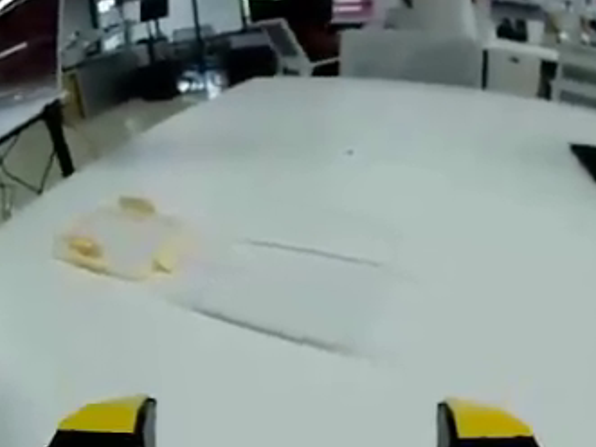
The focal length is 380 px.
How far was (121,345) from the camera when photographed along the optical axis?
286mm

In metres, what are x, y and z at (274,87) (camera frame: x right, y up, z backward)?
(-0.067, 0.398, -1.069)

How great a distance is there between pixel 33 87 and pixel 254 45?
404.6cm

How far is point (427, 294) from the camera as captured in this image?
0.316 metres

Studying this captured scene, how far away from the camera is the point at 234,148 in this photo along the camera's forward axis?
2.135 ft

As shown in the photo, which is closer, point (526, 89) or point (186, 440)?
point (186, 440)

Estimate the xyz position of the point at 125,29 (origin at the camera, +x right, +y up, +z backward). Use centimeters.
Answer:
(-236.0, 269.7, -440.3)

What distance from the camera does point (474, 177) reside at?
0.498 m

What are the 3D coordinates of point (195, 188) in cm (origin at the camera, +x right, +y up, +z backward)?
(-14.5, 5.0, -52.8)

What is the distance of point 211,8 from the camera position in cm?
451.7

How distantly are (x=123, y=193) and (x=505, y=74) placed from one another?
2.905 m

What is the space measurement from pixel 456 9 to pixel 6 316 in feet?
8.780

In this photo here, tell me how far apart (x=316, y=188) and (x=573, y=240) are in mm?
331

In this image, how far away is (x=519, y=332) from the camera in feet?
0.871

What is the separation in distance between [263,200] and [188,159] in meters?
0.222

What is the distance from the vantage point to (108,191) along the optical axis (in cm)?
55.1

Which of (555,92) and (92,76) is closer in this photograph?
(555,92)

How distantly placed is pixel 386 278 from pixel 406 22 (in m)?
2.581

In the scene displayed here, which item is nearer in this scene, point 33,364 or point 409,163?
point 33,364

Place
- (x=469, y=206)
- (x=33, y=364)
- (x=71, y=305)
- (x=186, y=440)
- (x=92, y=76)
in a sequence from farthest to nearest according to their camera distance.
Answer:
(x=92, y=76)
(x=469, y=206)
(x=71, y=305)
(x=33, y=364)
(x=186, y=440)

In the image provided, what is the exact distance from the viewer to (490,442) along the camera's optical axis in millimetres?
75

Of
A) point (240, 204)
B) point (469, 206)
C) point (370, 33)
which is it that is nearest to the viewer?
point (469, 206)

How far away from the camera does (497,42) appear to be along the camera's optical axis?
8.532 feet
